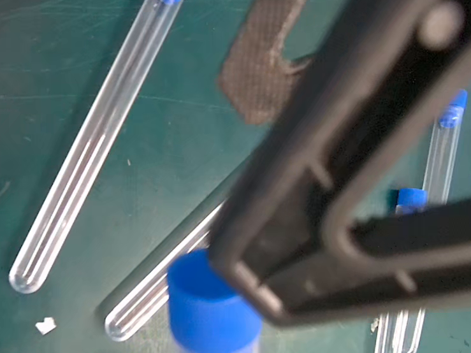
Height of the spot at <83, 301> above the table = 0 millimetres
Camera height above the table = 201 millimetres
